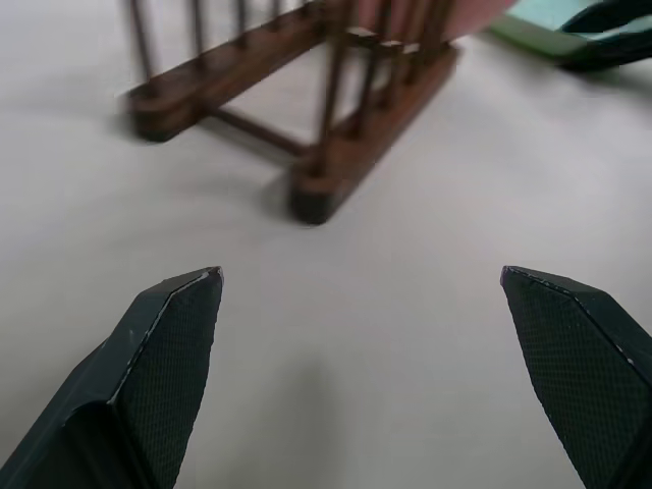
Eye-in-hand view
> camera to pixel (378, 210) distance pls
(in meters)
about 0.191 m
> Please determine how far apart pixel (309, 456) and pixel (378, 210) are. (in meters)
about 0.114 m
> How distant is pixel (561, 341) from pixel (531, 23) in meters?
about 0.346 m
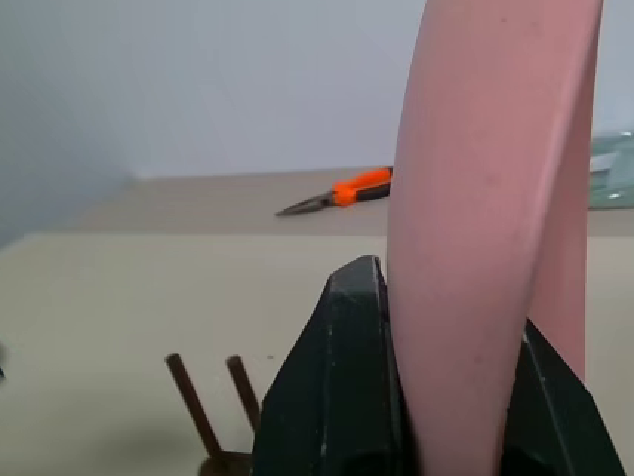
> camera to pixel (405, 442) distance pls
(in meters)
about 0.063 m
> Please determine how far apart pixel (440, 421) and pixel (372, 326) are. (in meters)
about 0.014 m
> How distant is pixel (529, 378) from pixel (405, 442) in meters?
about 0.016 m
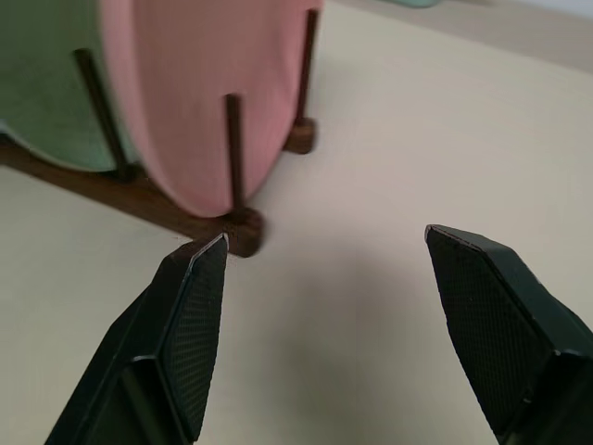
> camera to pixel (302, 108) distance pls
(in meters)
about 0.260 m
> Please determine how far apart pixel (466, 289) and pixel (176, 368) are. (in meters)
about 0.062 m
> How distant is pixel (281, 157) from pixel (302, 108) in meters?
about 0.038 m
